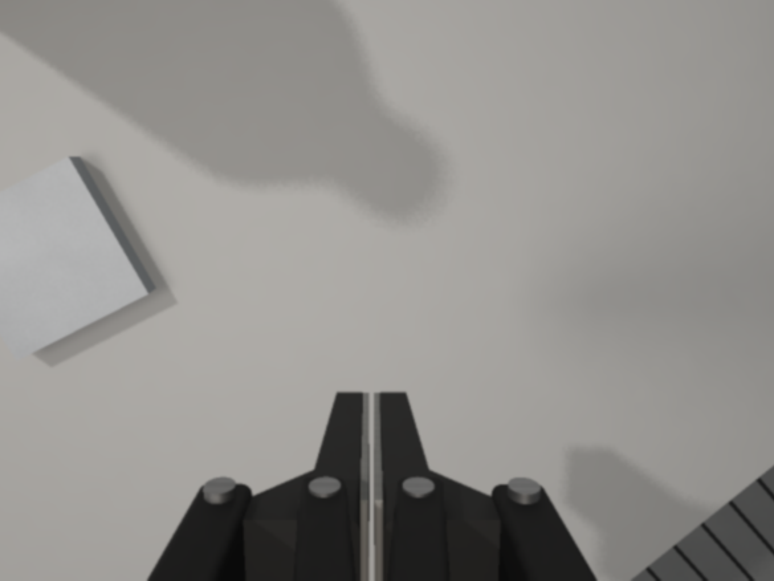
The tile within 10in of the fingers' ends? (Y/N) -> Y.
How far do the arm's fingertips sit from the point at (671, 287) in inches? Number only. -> 6.0
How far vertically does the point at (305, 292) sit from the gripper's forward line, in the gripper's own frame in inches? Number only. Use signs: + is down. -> -0.3
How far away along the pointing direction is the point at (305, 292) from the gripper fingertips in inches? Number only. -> 3.9
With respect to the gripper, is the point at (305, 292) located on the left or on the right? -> left
